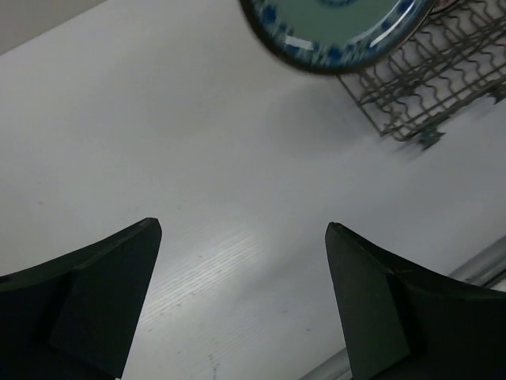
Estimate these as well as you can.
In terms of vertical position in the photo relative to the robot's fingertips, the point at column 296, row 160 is further up.
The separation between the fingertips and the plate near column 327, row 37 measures 175 mm.
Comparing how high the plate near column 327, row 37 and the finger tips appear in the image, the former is higher.
